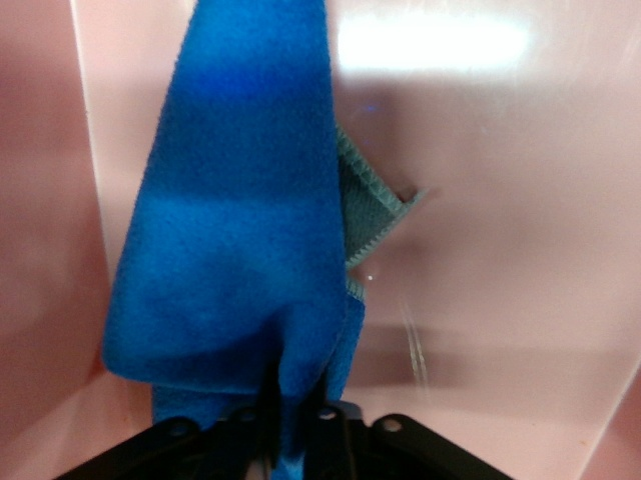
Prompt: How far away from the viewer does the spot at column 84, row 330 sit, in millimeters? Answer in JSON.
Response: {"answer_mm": 161}

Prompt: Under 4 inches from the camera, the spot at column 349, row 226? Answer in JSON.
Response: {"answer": false}

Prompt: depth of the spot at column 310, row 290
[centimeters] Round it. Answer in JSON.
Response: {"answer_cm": 13}

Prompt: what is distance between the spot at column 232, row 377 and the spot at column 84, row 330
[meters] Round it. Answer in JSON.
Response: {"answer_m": 0.07}

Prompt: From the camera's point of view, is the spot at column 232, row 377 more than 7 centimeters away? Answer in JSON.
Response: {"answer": true}

